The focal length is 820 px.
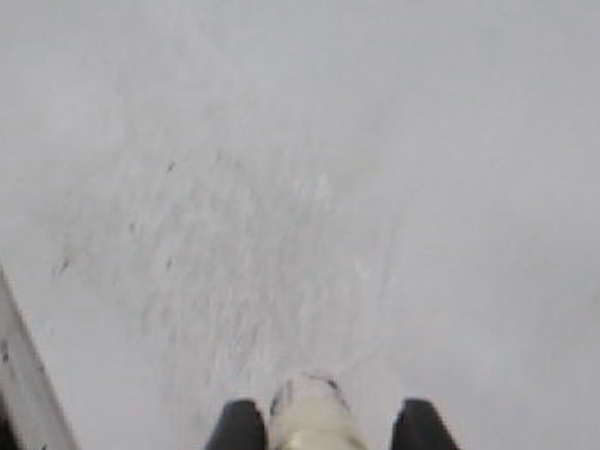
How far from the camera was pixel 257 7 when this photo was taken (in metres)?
0.338

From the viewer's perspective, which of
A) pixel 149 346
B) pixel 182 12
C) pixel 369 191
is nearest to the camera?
pixel 369 191

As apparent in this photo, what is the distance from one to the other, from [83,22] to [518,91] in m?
0.213

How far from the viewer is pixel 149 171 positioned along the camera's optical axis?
0.336 m

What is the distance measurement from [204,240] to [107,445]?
0.081 metres

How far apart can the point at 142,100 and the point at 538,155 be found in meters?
0.172

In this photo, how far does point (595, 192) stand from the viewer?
246mm

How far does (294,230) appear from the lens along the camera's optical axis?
0.293 metres

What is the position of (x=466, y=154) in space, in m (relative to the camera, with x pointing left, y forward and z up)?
(-0.055, 0.271, 0.023)

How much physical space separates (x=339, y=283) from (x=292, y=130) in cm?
6.6

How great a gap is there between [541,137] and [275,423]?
0.182 meters

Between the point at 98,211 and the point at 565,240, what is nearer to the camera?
the point at 565,240

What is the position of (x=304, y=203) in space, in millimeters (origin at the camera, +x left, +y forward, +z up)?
(-2, 295, 8)

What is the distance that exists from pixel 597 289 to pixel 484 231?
0.039 meters

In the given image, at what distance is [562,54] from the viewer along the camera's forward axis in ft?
0.873

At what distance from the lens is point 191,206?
1.047 ft

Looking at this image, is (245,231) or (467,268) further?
(245,231)

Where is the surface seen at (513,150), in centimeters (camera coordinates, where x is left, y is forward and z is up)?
(-6.8, 26.3, 2.4)

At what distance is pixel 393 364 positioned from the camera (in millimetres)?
258

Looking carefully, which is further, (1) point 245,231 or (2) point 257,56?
(2) point 257,56

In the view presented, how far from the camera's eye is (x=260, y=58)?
0.328 meters

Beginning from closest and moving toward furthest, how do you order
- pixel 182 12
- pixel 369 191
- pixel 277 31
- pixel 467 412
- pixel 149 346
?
1. pixel 467 412
2. pixel 369 191
3. pixel 149 346
4. pixel 277 31
5. pixel 182 12

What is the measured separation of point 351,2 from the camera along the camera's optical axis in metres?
0.315
